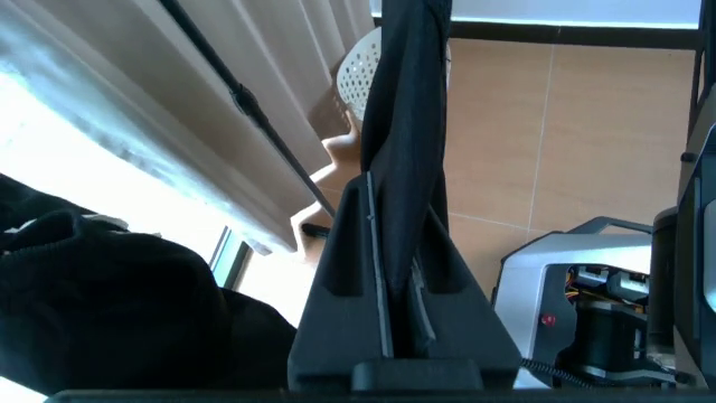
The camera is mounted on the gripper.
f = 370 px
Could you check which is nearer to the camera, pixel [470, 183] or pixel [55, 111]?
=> pixel [55, 111]
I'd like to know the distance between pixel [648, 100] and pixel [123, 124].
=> 1.60 meters
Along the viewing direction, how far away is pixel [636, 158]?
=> 1.22 meters
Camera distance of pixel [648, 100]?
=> 1.29 meters
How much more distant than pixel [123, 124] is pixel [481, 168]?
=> 0.72 meters
